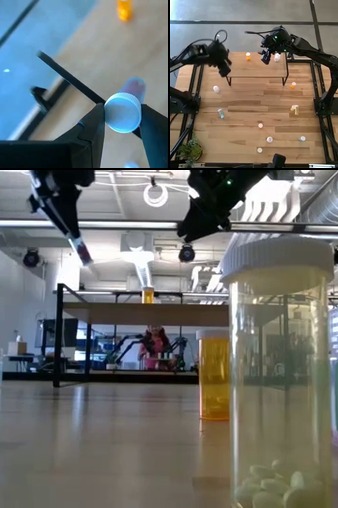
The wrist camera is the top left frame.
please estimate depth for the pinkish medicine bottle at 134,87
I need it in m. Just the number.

0.14

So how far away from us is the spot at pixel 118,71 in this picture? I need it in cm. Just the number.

24

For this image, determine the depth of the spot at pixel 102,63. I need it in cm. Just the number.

25

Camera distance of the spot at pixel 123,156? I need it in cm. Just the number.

35

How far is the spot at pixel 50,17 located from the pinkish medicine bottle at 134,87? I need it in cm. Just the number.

153

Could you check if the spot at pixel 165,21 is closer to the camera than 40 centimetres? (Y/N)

Y.

